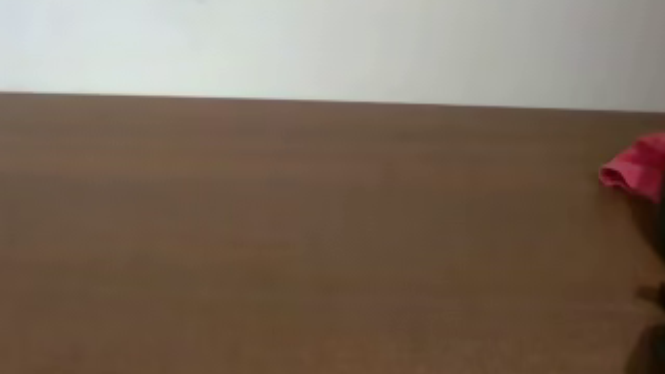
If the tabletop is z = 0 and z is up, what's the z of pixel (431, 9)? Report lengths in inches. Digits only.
3.5
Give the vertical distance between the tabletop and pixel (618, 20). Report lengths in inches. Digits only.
3.3
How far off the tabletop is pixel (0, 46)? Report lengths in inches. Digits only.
1.7
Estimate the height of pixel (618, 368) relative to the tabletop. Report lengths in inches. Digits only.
0.0
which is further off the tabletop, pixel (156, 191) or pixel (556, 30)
pixel (556, 30)
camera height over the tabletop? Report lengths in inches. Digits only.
9.6
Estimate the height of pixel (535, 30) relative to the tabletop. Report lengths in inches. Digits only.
2.8
